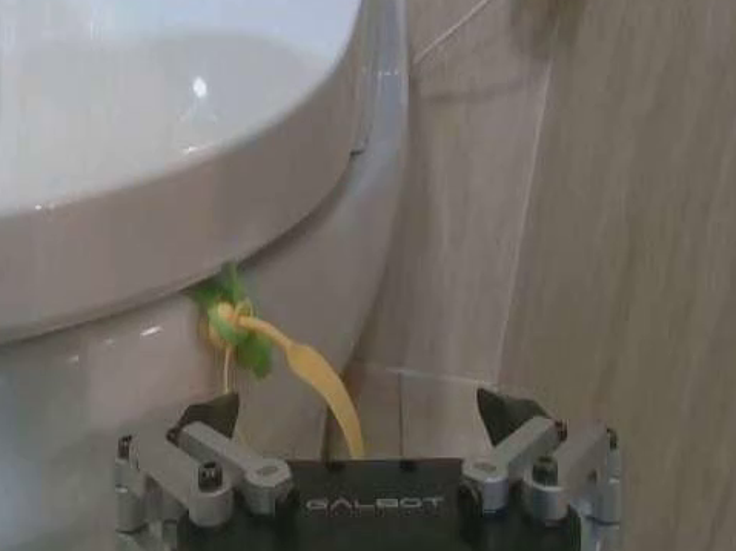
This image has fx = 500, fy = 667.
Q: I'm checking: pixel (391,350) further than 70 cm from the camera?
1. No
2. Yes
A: 2. Yes
